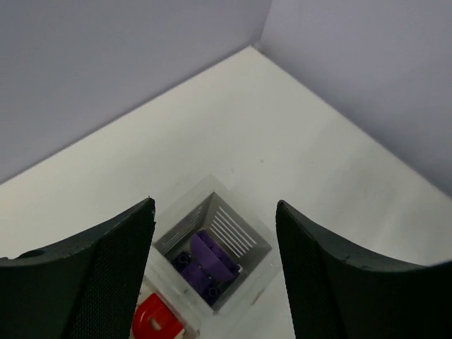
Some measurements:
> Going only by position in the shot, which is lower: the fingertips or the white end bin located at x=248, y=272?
The white end bin located at x=248, y=272 is lower in the shot.
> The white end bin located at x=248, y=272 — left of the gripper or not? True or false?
false
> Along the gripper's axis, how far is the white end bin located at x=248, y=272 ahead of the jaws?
Counting only the direction the gripper points, the white end bin located at x=248, y=272 is ahead of the jaw tips by 0.006 m.
